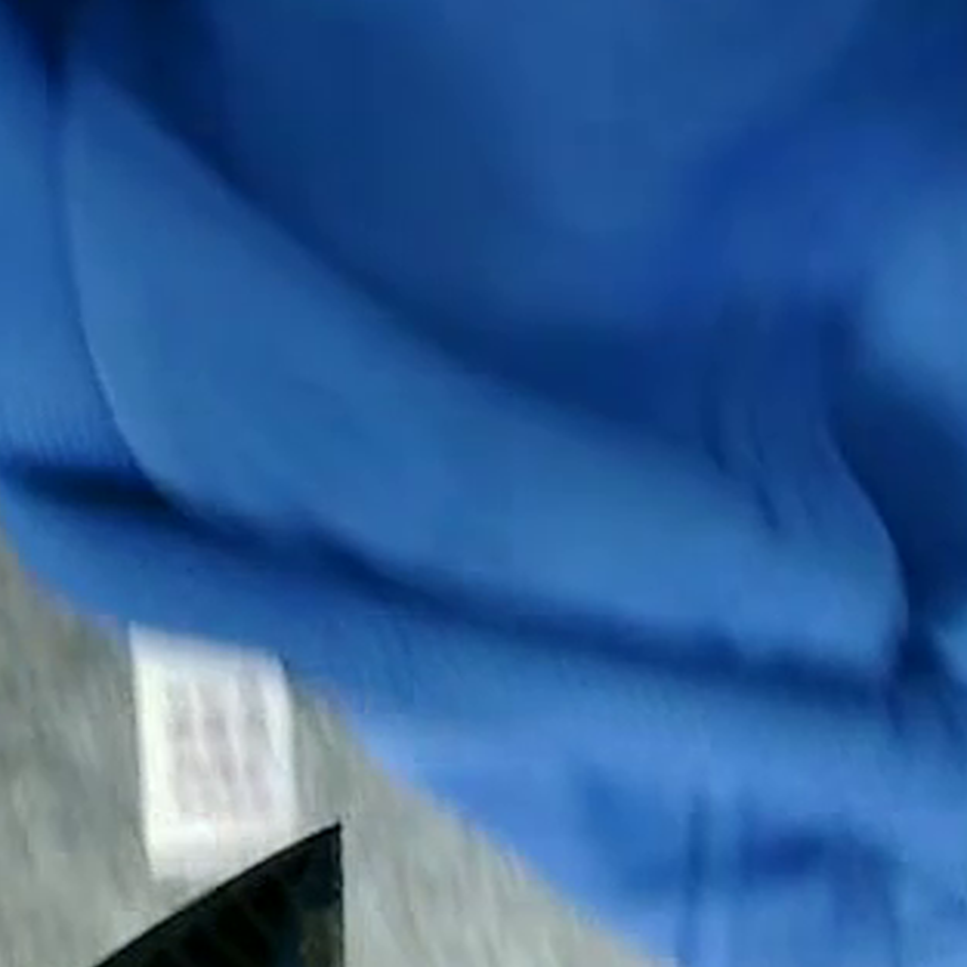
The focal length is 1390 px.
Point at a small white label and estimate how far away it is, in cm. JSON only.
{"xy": [205, 739], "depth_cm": 16.3}
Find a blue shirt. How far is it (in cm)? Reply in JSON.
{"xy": [662, 387], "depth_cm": 13.9}
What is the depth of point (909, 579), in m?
0.152
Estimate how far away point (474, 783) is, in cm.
15.6
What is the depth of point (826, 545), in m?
0.132
